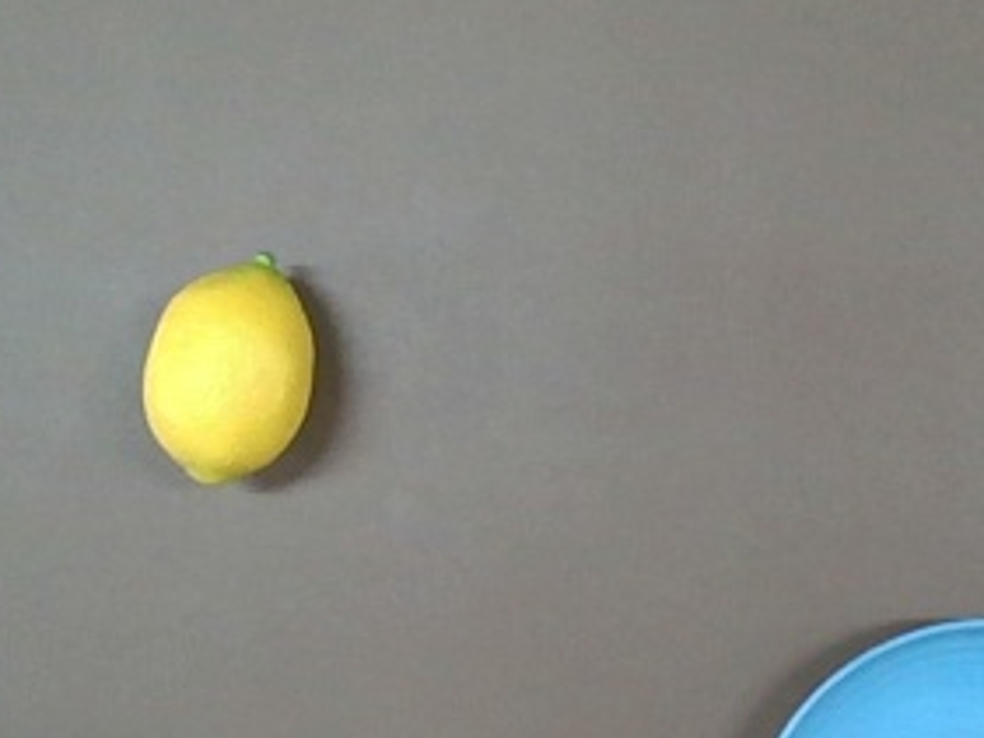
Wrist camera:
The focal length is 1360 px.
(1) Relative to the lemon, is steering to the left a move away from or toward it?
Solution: toward
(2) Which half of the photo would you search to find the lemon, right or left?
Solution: left
